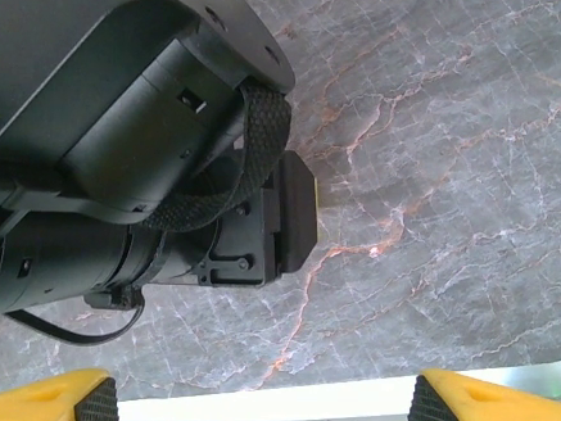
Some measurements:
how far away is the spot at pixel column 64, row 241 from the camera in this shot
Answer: 14.2 cm
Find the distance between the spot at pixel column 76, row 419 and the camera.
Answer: 7.5 cm
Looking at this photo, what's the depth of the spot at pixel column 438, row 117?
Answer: 30.0 cm
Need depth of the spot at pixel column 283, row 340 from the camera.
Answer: 32.6 cm
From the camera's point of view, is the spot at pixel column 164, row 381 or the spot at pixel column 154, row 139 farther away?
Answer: The spot at pixel column 164, row 381
